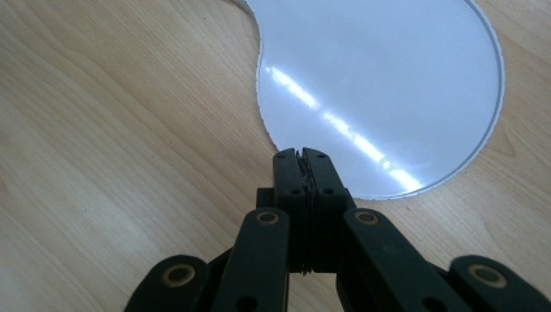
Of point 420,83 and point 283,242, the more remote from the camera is point 420,83.
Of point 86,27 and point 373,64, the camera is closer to point 373,64.
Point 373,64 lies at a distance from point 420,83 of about 3.5 cm.
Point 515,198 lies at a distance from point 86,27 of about 35.4 cm.
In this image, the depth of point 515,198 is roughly 19.7 cm.
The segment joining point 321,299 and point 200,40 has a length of 21.8 cm.
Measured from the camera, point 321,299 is 20.6 cm away.
